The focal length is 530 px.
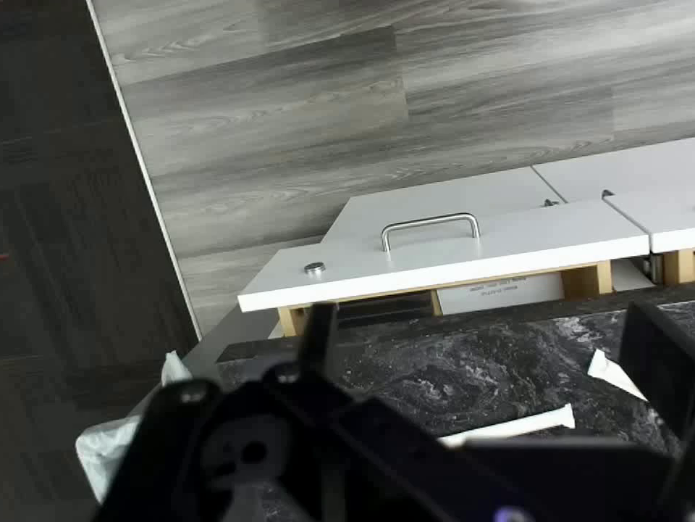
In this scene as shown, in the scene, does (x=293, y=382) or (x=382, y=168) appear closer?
(x=293, y=382)

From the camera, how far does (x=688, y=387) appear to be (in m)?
0.123

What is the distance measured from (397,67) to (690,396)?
130.4cm

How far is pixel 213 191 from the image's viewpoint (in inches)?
58.97

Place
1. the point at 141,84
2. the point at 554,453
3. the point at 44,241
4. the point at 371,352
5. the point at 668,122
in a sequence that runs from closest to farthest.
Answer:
the point at 554,453
the point at 371,352
the point at 668,122
the point at 141,84
the point at 44,241

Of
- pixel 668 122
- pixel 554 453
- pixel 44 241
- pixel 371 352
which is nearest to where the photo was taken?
pixel 554 453

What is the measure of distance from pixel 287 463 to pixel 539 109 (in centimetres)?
134.1

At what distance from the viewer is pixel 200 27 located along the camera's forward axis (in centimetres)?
137.3

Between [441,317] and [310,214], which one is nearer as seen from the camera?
[441,317]

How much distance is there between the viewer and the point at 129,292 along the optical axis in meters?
1.620

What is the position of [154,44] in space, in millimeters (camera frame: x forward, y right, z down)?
(1405, -496, -558)

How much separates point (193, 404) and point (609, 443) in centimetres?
7.9

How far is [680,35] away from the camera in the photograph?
1.196 metres

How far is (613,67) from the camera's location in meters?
1.239

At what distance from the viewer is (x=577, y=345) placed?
47.0 centimetres

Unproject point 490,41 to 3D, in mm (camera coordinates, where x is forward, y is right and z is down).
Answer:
(1267, 345, -529)

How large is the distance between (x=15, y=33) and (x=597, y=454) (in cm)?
174.8

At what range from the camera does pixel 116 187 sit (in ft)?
4.991

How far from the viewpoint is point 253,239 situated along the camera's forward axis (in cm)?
152.2

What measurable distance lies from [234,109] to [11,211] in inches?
29.16

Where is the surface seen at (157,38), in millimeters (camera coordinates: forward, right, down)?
(1399, -486, -572)

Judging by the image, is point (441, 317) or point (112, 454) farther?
point (112, 454)

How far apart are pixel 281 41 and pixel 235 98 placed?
0.189 meters
